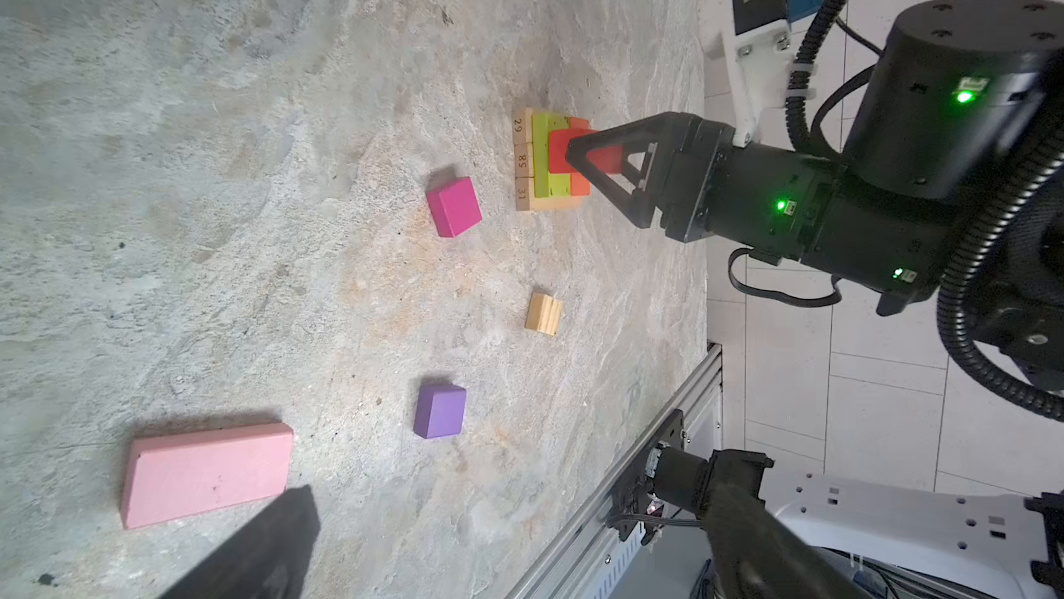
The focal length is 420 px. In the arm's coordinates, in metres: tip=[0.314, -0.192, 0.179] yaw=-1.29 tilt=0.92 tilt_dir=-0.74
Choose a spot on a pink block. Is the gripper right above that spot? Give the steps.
Pink block: pixel (200, 472)
Going straight down, the gripper lands at: (245, 372)
Error right in the image ≈ -0.021 m
Error up in the image ≈ -0.034 m
Image right, in the arm's axes = (cos(yaw), sin(yaw)) = (cos(-1.29), sin(-1.29)) = (0.277, -0.961)
Image up, in the arm's axes = (-sin(yaw), cos(yaw)) = (0.961, 0.277)
Move = error right × image right + error up × image up = -0.021 × (0.277, -0.961) + (-0.034) × (0.961, 0.277) = (-0.038, 0.011) m
New position = tip + move = (0.314, -0.192) + (-0.038, 0.011) = (0.276, -0.181) m
Distance to move = √((-0.038)² + 0.011²) = 0.040 m
Lined up (within 0.02 m)? 0.040 ≥ 0.02, so no
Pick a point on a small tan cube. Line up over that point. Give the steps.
Small tan cube: pixel (544, 314)
Going straight down, the gripper lands at: (245, 372)
Error right in the image ≈ 0.219 m
Error up in the image ≈ 0.004 m
Image right, in the arm's axes = (cos(yaw), sin(yaw)) = (cos(-1.29), sin(-1.29)) = (0.277, -0.961)
Image up, in the arm's axes = (-sin(yaw), cos(yaw)) = (0.961, 0.277)
Move = error right × image right + error up × image up = 0.219 × (0.277, -0.961) + 0.004 × (0.961, 0.277) = (0.065, -0.209) m
New position = tip + move = (0.314, -0.192) + (0.065, -0.209) = (0.379, -0.401) m
Distance to move = √(0.065² + (-0.209)²) = 0.219 m
Already lined up (within 0.02 m)? 0.219 ≥ 0.02, so no
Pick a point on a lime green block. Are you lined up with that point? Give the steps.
Lime green block: pixel (553, 186)
Going straight down, the gripper lands at: (245, 372)
Error right in the image ≈ 0.205 m
Error up in the image ≈ 0.102 m
Image right, in the arm's axes = (cos(yaw), sin(yaw)) = (cos(-1.29), sin(-1.29)) = (0.277, -0.961)
Image up, in the arm's axes = (-sin(yaw), cos(yaw)) = (0.961, 0.277)
Move = error right × image right + error up × image up = 0.205 × (0.277, -0.961) + 0.102 × (0.961, 0.277) = (0.155, -0.169) m
New position = tip + move = (0.314, -0.192) + (0.155, -0.169) = (0.469, -0.361) m
Distance to move = √(0.155² + (-0.169)²) = 0.229 m
Lined up (within 0.02 m)? 0.229 ≥ 0.02, so no
